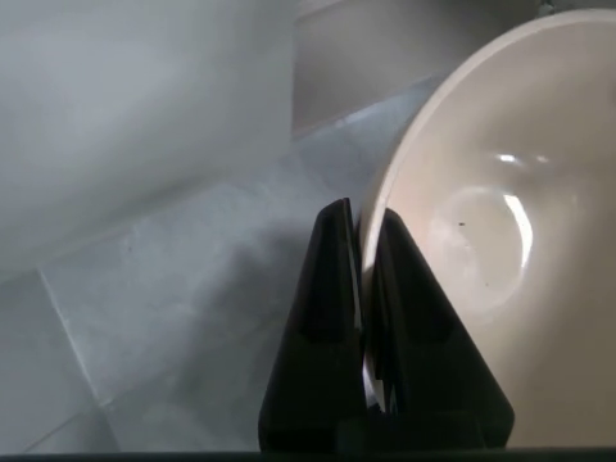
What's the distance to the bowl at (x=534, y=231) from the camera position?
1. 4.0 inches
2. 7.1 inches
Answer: 2. 7.1 inches
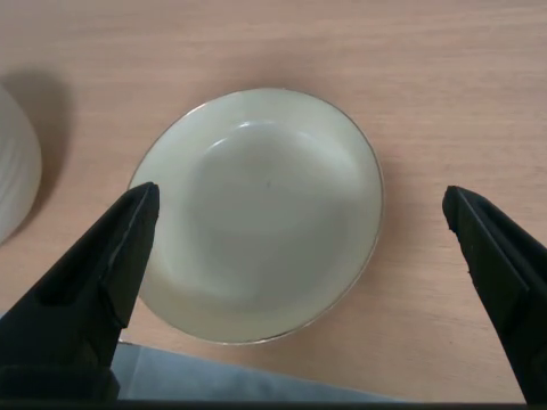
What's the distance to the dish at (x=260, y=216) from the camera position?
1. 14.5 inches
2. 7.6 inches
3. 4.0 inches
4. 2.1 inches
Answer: 2. 7.6 inches
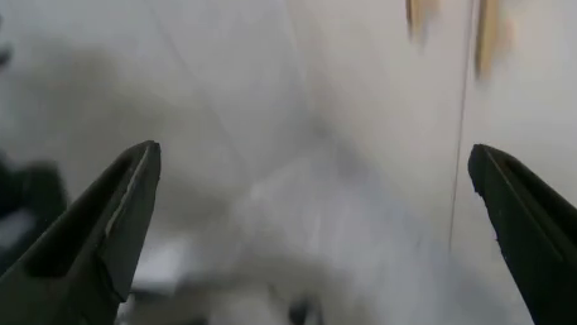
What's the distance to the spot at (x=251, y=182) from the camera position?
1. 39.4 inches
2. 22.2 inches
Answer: 1. 39.4 inches
